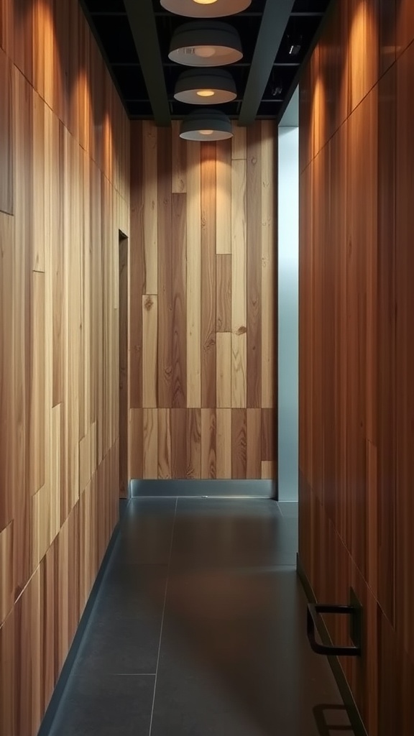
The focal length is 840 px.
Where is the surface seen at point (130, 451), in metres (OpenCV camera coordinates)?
(-0.66, 0.72, 7.17)

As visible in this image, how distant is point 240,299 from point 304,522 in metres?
2.80

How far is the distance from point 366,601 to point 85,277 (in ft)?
7.08

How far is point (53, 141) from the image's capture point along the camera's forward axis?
3.29 m

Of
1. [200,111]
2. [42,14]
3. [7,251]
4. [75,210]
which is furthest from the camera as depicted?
[200,111]

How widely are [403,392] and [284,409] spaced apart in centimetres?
461

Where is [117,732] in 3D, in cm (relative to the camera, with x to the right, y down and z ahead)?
(-34, 137, 313)

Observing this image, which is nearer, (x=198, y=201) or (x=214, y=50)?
(x=214, y=50)

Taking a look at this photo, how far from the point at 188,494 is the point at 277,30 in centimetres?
404

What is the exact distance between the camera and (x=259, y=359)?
7113 mm

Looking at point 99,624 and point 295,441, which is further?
point 295,441

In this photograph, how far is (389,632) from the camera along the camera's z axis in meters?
2.63

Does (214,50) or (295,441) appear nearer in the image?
(214,50)

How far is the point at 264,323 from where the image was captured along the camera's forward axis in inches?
280

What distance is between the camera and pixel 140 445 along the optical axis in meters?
7.20

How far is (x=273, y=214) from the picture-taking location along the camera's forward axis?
7.08 metres

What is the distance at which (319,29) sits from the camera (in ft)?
13.4

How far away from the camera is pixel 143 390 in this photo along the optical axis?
23.5 ft

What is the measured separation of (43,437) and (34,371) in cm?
29

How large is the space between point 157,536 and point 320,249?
2.72m

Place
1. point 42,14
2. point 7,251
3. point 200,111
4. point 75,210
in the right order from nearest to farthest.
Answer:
1. point 7,251
2. point 42,14
3. point 75,210
4. point 200,111

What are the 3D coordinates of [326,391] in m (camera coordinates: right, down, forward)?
(0.56, 0.11, 3.92)

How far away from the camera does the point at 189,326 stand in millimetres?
7117
